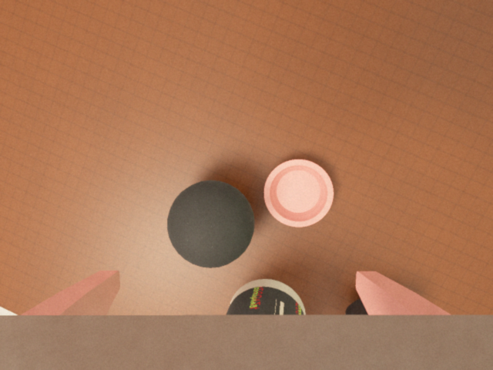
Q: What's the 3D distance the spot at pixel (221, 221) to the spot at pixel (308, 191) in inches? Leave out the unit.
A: 3
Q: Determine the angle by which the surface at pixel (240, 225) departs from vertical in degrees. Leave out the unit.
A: 37
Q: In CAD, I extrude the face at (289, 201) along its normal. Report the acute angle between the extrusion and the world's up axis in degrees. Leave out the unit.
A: 0
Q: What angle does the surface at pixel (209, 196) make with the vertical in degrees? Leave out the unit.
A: 39
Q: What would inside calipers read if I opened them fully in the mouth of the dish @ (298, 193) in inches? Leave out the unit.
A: 2
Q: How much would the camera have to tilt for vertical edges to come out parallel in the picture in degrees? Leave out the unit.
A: 78
